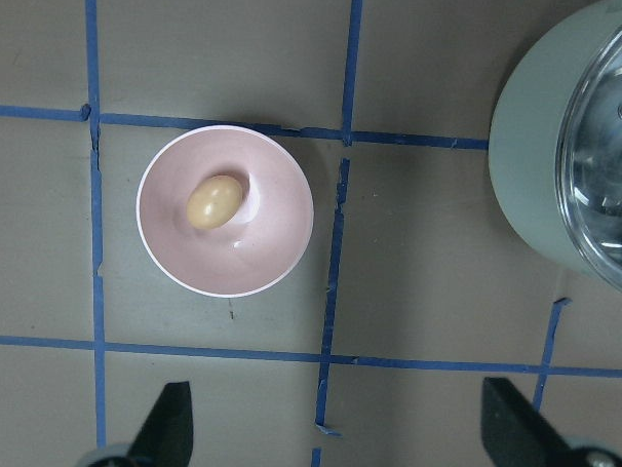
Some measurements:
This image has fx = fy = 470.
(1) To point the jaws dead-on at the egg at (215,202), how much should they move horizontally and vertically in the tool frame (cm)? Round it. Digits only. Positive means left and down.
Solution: +9, -5
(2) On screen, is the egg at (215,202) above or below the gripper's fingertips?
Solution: above
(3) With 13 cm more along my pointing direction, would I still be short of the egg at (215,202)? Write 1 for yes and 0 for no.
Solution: 1
